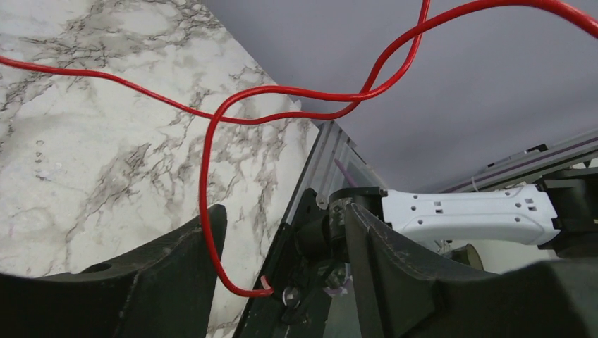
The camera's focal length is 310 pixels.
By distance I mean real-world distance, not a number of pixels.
- The spot at 511,118 from the spot at 174,165, distance?
- 0.589m
- Find the real distance, not the image one, between the spot at 83,257 and the spot at 511,305.
- 0.330m
- Less than 0.1m between the lens and the spot at 391,318?
- yes
- Is the spot at 511,305 in excess of 0.03m from the lens?
- yes
- Is the spot at 174,165 more distant from the camera than 0.7m?
- no
- Which is closer to where the photo was taken from, the spot at 170,184 or the spot at 83,257?
- the spot at 83,257
- Find out if the spot at 236,158 is farther than 0.6m from the camera
- no
